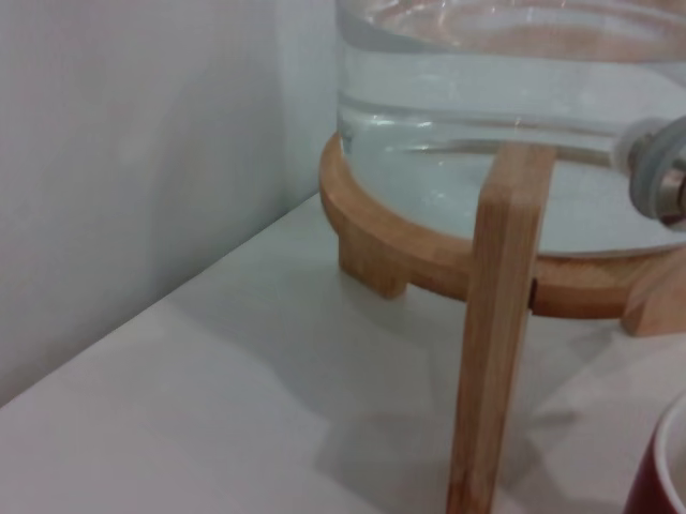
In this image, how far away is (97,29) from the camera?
0.267m

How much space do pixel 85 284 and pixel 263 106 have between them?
138 millimetres

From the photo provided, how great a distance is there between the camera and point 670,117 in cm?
17.1

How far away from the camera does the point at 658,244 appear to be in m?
0.193

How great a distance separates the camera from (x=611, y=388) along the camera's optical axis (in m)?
0.286

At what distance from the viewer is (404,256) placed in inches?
7.86

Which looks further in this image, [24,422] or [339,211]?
[24,422]

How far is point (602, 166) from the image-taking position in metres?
0.185

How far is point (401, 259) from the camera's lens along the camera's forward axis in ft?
0.658

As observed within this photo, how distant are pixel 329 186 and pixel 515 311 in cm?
9.2

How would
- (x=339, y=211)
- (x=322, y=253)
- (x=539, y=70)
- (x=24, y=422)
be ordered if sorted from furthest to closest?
(x=322, y=253) → (x=24, y=422) → (x=339, y=211) → (x=539, y=70)

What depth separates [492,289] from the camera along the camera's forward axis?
161mm

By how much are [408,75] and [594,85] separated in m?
0.053

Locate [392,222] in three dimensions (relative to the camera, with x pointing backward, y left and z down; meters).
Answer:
(-0.210, -0.018, -0.012)

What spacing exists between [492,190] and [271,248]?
241mm

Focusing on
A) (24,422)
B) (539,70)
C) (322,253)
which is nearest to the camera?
(539,70)

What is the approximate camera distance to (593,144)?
181 mm

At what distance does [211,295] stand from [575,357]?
18.2 cm

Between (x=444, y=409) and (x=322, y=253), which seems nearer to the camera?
(x=444, y=409)

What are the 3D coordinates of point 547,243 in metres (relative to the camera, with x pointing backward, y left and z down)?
(-0.192, -0.062, -0.005)

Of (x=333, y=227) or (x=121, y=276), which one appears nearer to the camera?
(x=333, y=227)

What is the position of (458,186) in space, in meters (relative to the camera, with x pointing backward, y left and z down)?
(-0.198, -0.037, -0.022)

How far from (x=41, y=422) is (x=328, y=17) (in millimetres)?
268
